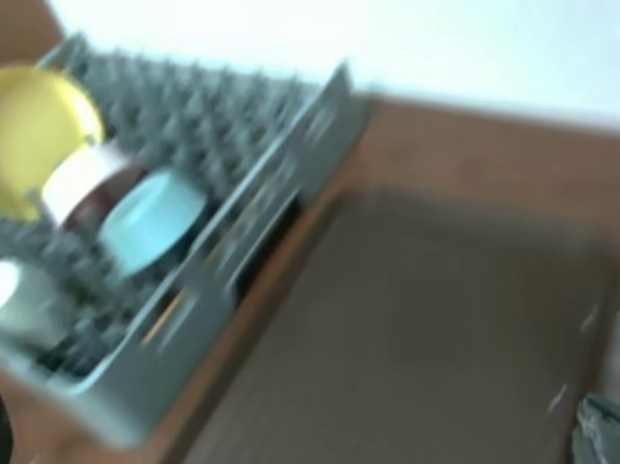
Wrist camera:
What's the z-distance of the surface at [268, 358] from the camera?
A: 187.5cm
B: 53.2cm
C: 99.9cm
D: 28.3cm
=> B: 53.2cm
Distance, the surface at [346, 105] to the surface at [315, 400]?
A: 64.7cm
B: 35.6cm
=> B: 35.6cm
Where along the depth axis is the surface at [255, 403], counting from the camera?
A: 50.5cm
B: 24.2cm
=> A: 50.5cm
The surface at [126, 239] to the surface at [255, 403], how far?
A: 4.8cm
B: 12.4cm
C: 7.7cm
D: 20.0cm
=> D: 20.0cm
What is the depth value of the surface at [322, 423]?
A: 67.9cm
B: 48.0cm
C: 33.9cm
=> B: 48.0cm
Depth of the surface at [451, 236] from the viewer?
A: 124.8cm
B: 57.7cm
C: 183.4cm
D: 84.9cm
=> B: 57.7cm
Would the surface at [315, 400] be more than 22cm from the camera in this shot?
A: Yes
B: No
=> A: Yes
